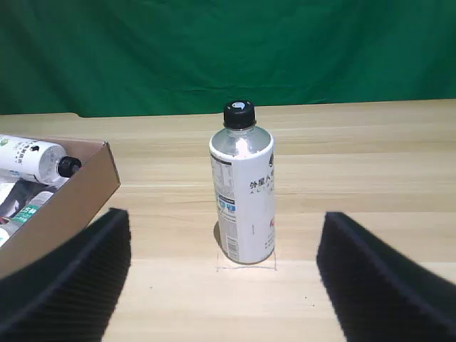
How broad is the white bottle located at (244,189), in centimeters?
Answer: Approximately 6.2 centimeters
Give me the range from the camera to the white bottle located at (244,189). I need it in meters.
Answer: Approximately 0.345 meters
